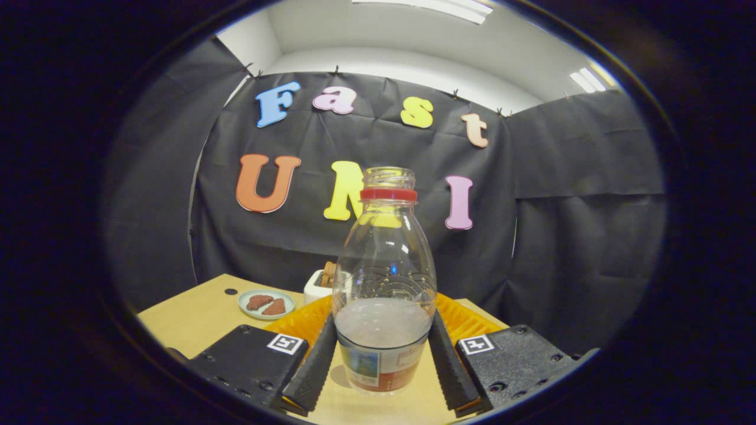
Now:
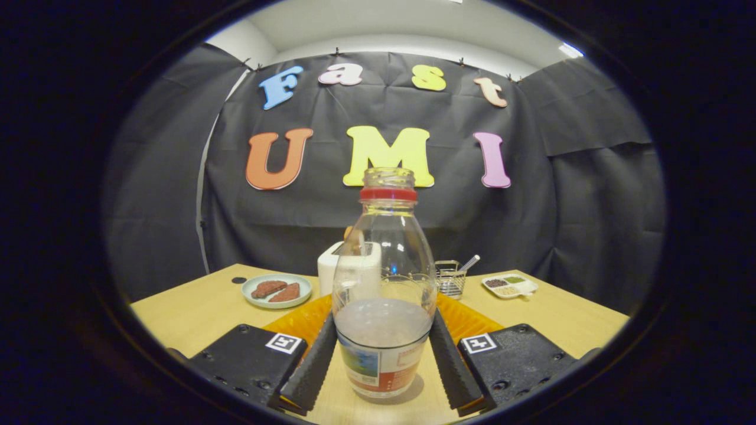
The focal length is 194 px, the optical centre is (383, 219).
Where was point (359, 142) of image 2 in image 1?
[341, 178]
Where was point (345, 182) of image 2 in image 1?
[325, 215]
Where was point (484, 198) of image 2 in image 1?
[445, 237]
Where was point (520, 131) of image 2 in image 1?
[494, 172]
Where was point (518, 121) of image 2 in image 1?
[494, 161]
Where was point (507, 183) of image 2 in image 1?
[468, 225]
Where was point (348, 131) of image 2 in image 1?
[333, 165]
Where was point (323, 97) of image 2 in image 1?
[314, 124]
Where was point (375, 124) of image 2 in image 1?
[358, 160]
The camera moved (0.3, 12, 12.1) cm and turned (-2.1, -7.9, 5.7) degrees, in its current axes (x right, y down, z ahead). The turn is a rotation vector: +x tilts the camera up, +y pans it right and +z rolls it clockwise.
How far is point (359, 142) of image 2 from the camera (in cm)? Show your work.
Same point in image 1: (341, 178)
Lens distortion: too large to triangulate
Estimated depth: about 68.9 cm
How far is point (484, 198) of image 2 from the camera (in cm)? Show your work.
Same point in image 1: (445, 237)
Lens distortion: too large to triangulate
Estimated depth: about 69.5 cm
